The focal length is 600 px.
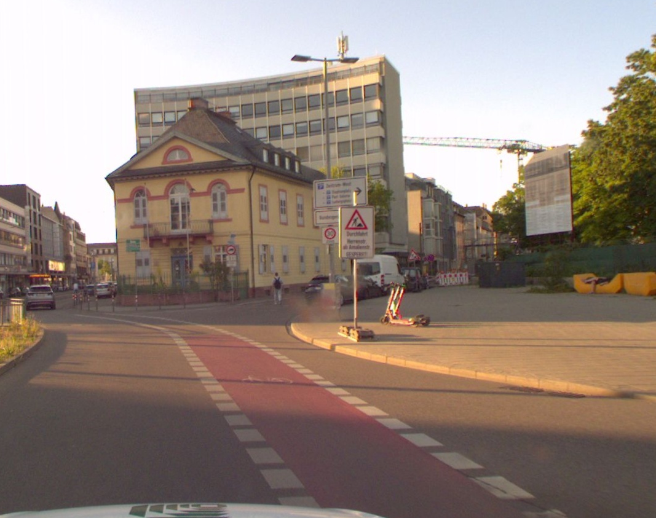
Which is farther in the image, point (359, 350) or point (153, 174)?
point (153, 174)

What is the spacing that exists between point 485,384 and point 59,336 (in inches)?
470

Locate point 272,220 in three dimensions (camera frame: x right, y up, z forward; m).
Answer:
(-4.33, 2.75, 43.88)

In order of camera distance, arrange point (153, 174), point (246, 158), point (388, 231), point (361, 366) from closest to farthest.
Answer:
point (361, 366)
point (153, 174)
point (246, 158)
point (388, 231)

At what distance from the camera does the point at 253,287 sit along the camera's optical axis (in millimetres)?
40400

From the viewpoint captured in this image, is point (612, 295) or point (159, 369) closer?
point (159, 369)

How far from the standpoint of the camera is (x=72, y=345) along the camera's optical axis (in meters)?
14.0

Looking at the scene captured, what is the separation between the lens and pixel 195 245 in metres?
40.1

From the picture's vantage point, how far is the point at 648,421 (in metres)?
7.51

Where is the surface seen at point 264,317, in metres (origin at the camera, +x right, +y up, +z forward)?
(-2.75, -2.37, 24.48)

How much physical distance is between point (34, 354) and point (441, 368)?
8134mm

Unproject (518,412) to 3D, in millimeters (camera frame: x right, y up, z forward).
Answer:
(2114, -1801, 7834)

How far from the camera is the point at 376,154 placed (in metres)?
77.1

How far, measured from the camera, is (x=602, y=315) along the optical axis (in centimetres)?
2231

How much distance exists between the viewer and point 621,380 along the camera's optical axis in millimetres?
9859

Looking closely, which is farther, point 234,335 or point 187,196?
point 187,196

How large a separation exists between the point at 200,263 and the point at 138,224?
5.28 meters

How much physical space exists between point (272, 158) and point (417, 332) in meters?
32.4

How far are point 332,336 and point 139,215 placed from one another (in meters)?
28.1

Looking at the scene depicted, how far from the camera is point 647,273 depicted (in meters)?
31.9

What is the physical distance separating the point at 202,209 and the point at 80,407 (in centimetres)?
3407

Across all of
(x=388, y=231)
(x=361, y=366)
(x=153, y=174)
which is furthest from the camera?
(x=388, y=231)

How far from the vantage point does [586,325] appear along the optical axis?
1870 centimetres
